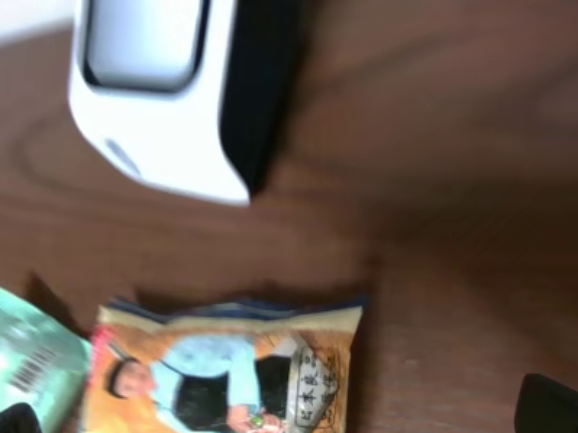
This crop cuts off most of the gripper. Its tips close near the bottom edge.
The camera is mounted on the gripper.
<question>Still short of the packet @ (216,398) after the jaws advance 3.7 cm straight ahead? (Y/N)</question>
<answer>Y</answer>
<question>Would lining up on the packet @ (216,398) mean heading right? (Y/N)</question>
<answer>N</answer>
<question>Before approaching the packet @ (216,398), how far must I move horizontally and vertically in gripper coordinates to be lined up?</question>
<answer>left by 1.6 cm, down by 4.4 cm</answer>
